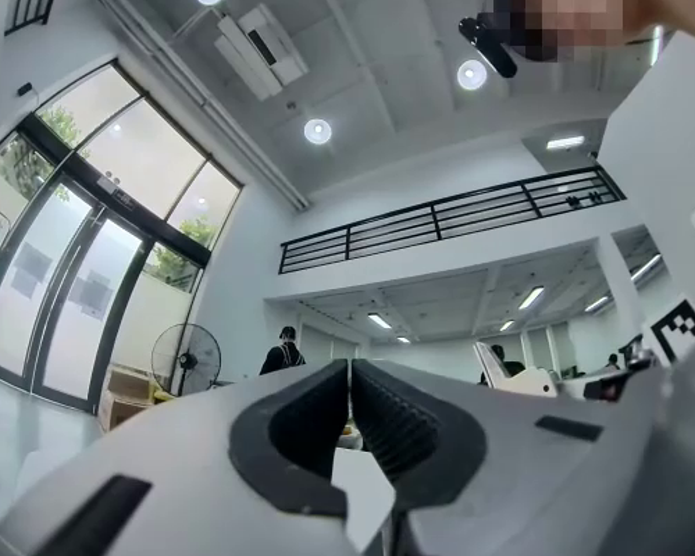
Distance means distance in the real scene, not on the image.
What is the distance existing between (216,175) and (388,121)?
384.3cm

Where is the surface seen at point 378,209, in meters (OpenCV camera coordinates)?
(0.582, -1.267, 3.689)

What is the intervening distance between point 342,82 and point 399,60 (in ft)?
4.16

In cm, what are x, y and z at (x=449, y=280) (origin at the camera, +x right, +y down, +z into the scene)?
(166.2, 5.8, 322.1)

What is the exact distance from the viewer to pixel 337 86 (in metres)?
3.23

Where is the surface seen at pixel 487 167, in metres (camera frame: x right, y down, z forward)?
(2.516, -1.914, 2.998)

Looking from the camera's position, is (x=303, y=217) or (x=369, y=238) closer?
(x=369, y=238)

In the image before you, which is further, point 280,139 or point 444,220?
point 280,139

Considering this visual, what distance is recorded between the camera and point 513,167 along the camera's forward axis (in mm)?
2758

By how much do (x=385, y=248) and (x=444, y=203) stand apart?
47.80 inches

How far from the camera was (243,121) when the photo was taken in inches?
134.89

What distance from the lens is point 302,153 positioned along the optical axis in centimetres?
461.9

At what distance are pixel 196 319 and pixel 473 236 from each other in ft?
13.03

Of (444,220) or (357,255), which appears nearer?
(444,220)

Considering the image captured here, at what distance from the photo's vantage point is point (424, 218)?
10.303 ft

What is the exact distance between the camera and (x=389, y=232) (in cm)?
331.6

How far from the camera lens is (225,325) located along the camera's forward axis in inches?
117.86

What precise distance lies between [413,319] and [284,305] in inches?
121.63

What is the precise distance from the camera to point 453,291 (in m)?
3.56

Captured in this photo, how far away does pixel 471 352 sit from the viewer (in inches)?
245.84

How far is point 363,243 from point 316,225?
1.31 meters
